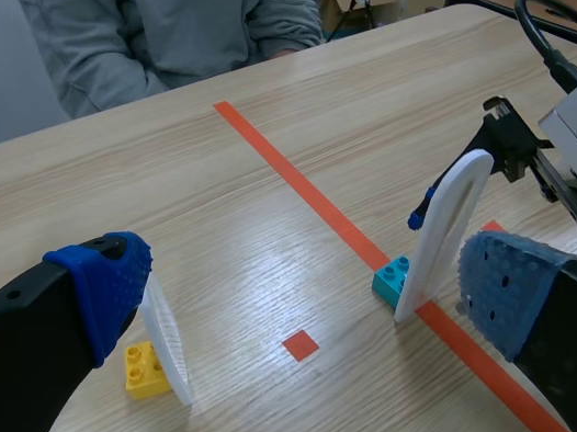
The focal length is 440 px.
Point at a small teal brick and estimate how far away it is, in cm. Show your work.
Position in the image: (394, 280)
Edges: (382, 298), (396, 258)
Size in pixels = √((396 − 382)² + (298 − 258)²) = 42 px
Real size ≈ 3.5 cm
Distance from the camera = focal length × real size ÷ size in pixels = 440 × 3.5 ÷ 42 = 36.7 cm
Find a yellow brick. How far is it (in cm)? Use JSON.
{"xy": [148, 371], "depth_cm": 28.8}
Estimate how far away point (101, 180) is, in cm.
44.3
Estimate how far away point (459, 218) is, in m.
0.263
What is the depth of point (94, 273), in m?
0.092
